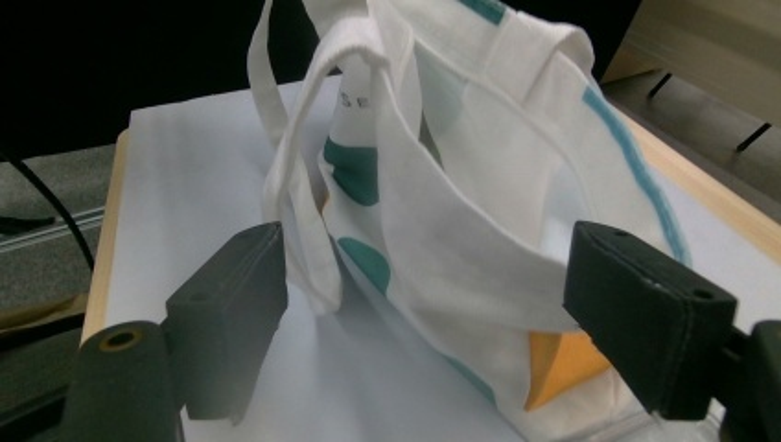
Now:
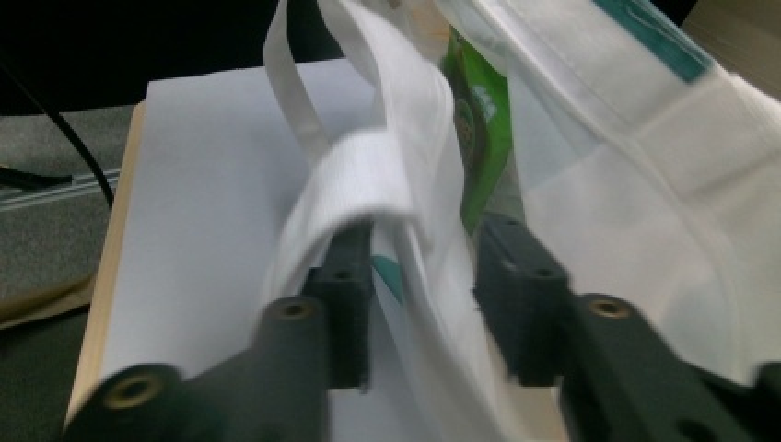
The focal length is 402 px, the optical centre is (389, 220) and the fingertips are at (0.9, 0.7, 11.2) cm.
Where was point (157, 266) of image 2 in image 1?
[148, 267]
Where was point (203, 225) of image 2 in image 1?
[189, 229]
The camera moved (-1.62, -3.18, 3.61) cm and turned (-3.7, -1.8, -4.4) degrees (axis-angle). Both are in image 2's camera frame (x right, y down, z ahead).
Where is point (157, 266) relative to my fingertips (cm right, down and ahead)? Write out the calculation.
Same point in image 1: (148, 267)
Lens distortion: small
With the camera's turn undone = (148, 267) rotated by (3.7, 1.8, 4.4) degrees = (164, 223)
Shift in y = 223 − 266 = -43 px
Pixels from centre = 223 − 220 = 3 px
Depth = (focal length × move down − pixels from centre × move ahead) ÷ shift = (402 × (-3.18) − 3 × 3.61) ÷ (-43) = (-1278.36 − 10.83) ÷ (-43) = -1289.19 ÷ (-43) = 30.0 cm
Right of the camera ≈ -17.5 cm
Down from the camera ≈ 3.5 cm
From the fingertips = (right, down, depth) − fingertips = (-17.5, 3.5, 30.0) − (0.9, 0.7, 11.2) = (-18.4, 2.8, 18.8) cm
Would the fingertips close on that exact spot? no
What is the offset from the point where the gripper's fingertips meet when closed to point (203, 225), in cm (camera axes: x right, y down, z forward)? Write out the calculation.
Same point in image 1: (189, 229)
Lens distortion: small
With the camera's turn undone = (189, 229) rotated by (3.7, 1.8, 4.4) degrees = (205, 188)
Shift in y = 188 − 225 = -37 px
Pixels from centre = 188 − 220 = -32 px
Depth = (focal length × move down − pixels from centre × move ahead) ÷ shift = (402 × (-3.18) − (-32) × 3.61) ÷ (-37) = (-1278.36 − (-115.52)) ÷ (-37) = -1162.84 ÷ (-37) = 31.4 cm
Right of the camera ≈ -14.7 cm
Down from the camera ≈ 0.4 cm
From the fingertips = (right, down, depth) − fingertips = (-14.7, 0.4, 31.4) − (0.9, 0.7, 11.2) = (-15.6, -0.3, 20.2) cm
Would the fingertips close on that exact spot? no
